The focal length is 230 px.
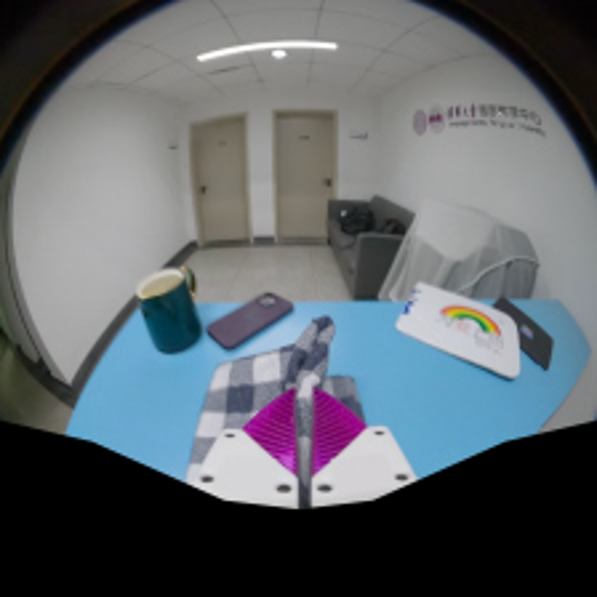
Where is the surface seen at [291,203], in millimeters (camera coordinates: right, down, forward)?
(-112, -1486, 3491)

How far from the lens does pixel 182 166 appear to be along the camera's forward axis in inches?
116.18

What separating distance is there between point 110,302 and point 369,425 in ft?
7.835

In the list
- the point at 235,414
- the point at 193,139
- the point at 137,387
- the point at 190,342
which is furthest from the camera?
the point at 193,139

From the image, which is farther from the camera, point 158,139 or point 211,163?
point 211,163

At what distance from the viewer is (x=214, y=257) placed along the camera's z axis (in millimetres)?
3227

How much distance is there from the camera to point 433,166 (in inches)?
67.38

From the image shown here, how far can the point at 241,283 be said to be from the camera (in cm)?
250.0

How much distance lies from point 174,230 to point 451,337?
3611 mm

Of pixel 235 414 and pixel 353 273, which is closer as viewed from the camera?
pixel 235 414

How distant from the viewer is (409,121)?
1877 millimetres

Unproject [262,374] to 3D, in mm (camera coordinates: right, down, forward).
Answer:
(-51, 107, 310)

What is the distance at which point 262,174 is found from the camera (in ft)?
10.361

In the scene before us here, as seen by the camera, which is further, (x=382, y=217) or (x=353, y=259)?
(x=382, y=217)

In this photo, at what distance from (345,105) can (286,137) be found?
1085 mm

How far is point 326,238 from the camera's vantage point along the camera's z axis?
3.744 meters

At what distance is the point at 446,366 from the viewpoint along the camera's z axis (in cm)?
32.9

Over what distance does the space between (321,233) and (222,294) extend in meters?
2.106

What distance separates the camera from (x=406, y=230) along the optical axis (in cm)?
212.9

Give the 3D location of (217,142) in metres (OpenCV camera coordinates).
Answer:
(-1.296, -2.461, 2.922)

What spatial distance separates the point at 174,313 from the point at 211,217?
3.702 m

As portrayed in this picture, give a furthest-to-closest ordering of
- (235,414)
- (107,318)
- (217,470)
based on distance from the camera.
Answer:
1. (107,318)
2. (235,414)
3. (217,470)

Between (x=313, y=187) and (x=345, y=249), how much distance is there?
5.454 ft
